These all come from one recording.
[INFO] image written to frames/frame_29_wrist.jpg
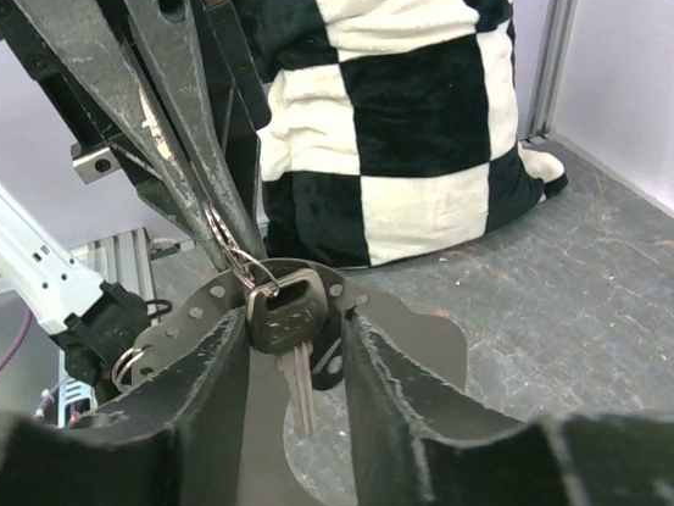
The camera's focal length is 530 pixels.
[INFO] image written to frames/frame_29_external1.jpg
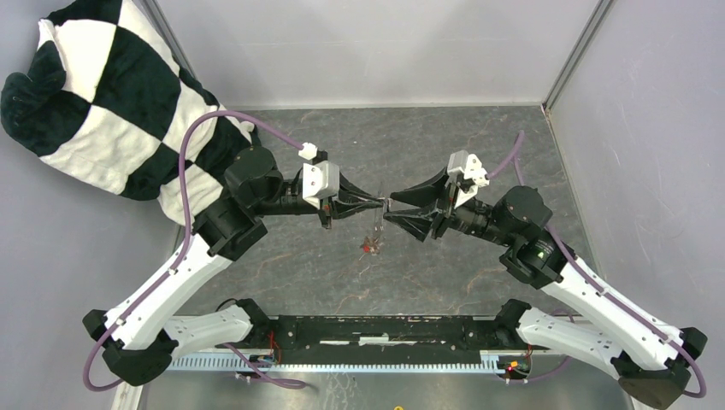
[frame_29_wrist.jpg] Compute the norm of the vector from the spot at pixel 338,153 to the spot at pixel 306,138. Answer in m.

roughly 0.045 meters

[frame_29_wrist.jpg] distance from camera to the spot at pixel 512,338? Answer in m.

Its depth is about 0.616 meters.

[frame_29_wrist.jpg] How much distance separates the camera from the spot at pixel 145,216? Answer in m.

The spot at pixel 145,216 sits about 0.819 meters away.

